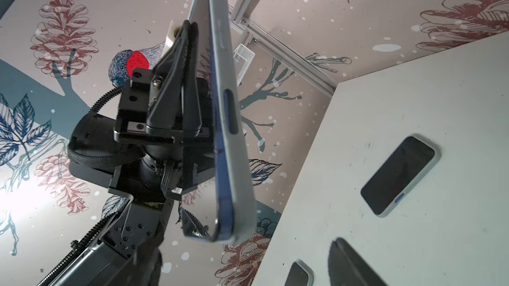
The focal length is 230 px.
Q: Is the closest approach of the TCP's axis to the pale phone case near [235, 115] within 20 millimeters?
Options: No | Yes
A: No
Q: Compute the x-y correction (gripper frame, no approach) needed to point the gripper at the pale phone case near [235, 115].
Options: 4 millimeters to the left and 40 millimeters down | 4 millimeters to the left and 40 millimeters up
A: 4 millimeters to the left and 40 millimeters up
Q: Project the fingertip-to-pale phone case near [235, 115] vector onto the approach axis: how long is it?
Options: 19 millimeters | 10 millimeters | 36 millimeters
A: 36 millimeters
